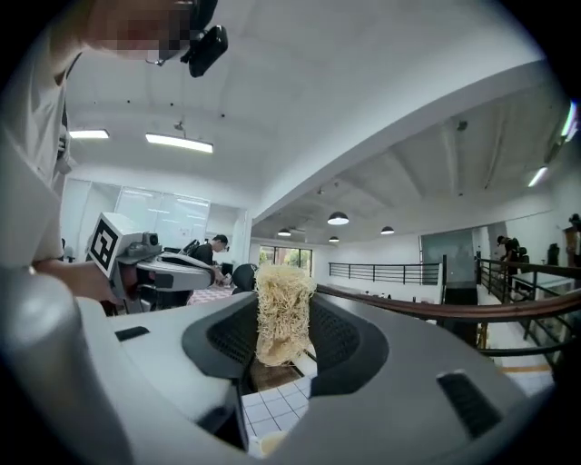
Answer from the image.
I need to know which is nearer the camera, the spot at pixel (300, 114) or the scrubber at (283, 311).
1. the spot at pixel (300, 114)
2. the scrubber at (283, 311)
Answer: 2.
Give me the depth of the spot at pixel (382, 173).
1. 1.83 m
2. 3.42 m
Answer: 2.
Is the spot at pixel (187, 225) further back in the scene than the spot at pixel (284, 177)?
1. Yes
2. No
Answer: 1.
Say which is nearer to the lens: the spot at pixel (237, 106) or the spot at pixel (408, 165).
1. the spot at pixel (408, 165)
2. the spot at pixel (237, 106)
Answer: 2.
